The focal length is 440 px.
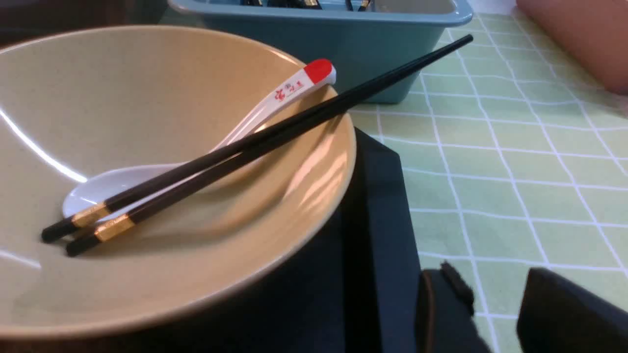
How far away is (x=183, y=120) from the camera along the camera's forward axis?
26.3 centimetres

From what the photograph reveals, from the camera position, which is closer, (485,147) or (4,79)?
(4,79)

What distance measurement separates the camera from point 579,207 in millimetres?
295

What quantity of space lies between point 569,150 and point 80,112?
0.338 meters

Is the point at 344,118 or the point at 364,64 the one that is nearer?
the point at 344,118

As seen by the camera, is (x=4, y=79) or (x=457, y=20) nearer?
(x=4, y=79)

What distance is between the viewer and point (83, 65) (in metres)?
0.239

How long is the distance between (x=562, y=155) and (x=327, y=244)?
20.5 centimetres

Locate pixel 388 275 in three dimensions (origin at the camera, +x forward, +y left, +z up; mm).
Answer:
(220, -38, -46)

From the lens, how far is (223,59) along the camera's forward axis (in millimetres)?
253

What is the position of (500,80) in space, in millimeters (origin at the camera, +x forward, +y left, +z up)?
(420, -176, 96)

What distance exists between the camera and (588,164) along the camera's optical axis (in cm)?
33.0

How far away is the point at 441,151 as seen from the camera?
1.093 ft

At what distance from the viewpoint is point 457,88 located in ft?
1.328

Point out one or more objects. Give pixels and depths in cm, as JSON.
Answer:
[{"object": "bowl", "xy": [146, 98], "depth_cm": 25.7}, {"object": "spoon", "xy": [294, 90], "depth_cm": 22.0}, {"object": "chopsticks", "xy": [274, 135], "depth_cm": 21.1}, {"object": "green table", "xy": [515, 172], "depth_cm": 31.9}]

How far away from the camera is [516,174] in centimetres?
31.7

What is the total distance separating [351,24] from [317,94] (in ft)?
0.343

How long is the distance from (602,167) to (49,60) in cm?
36.5
